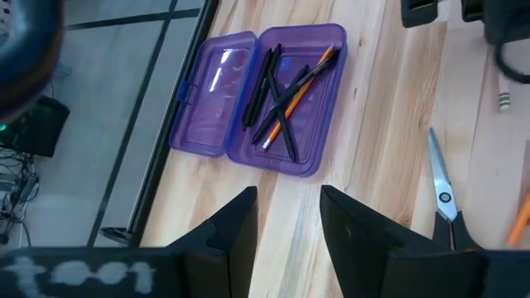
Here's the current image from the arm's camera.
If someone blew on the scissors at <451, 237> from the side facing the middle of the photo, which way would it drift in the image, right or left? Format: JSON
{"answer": "right"}
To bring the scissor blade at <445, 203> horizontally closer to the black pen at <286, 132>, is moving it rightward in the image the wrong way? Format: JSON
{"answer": "yes"}
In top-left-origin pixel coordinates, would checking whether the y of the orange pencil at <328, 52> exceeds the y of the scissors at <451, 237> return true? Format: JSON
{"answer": "no"}
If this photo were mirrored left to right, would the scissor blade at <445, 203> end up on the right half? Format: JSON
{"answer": "no"}
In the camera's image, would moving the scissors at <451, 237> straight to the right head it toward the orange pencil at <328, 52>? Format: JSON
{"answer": "no"}
